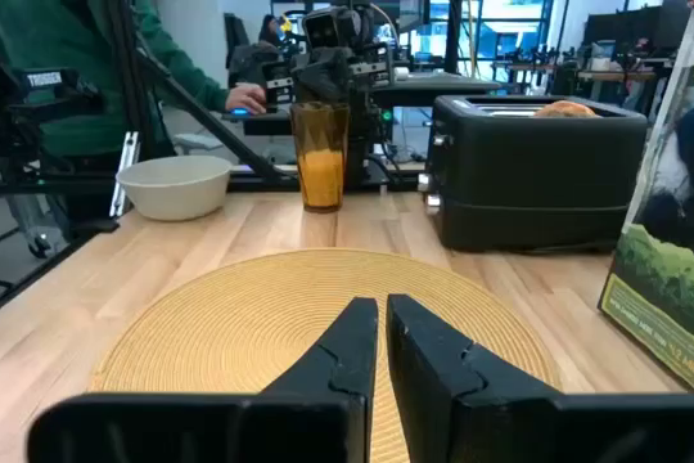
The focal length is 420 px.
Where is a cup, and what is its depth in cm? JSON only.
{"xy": [318, 117], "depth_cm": 59.0}
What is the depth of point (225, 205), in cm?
68.9
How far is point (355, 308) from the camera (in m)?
0.093
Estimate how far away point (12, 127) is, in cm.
70.3
